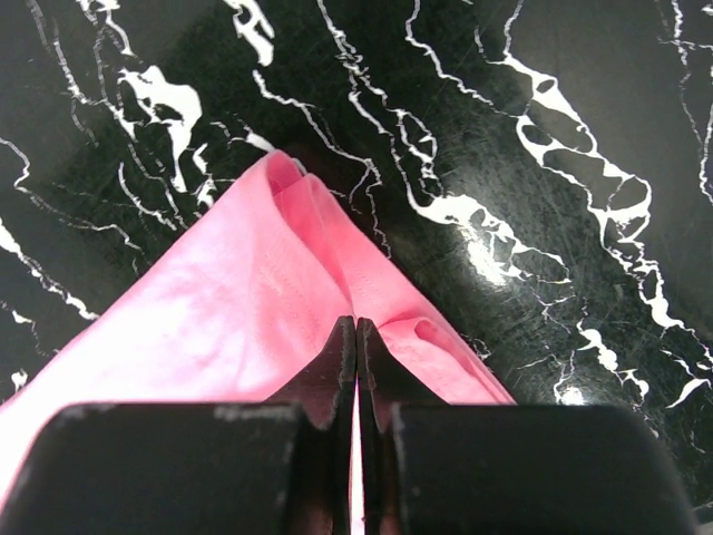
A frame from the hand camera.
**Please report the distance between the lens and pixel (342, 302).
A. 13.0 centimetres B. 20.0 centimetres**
B

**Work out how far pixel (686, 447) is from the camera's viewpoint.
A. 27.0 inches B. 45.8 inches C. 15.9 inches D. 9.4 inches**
D

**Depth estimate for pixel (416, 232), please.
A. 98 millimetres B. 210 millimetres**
B

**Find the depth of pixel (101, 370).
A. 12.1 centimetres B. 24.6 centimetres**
B

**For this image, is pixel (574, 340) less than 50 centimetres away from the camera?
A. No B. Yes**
B

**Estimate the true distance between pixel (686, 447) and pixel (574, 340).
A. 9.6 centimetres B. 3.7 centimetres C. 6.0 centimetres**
A

